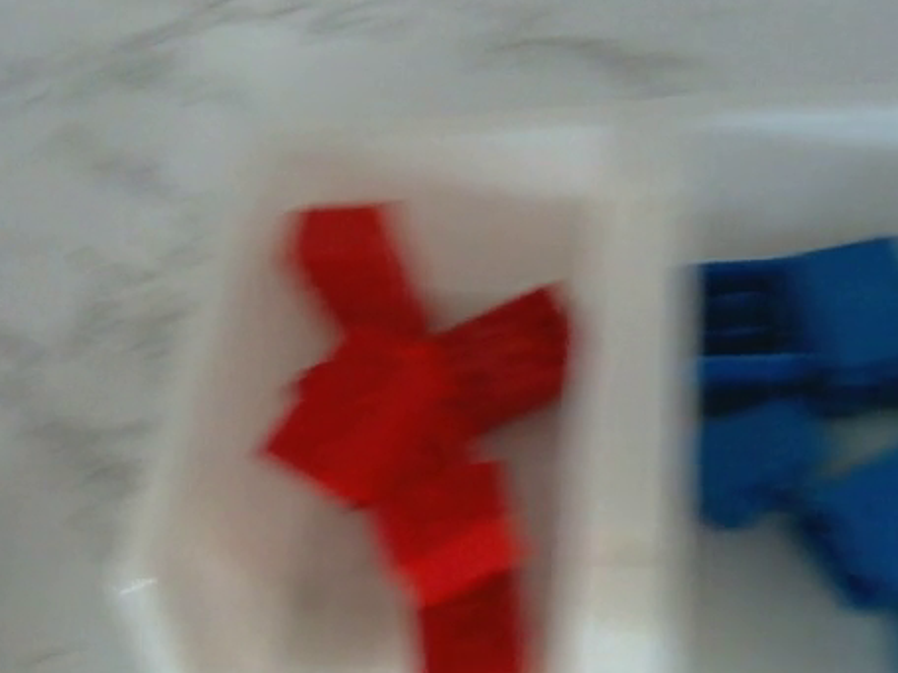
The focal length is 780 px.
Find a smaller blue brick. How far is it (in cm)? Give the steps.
Location: (755, 453)
Endpoints: (699, 480), (824, 444)
Size in pixels = √((824 - 699)² + (480 - 444)²) = 130 px
Real size ≈ 3.4 cm
Depth = focal length × real size / size in pixels = 780 × 3.4 / 130 = 20.4 cm
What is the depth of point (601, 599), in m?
0.16
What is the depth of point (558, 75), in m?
0.32
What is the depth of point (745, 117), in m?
0.20
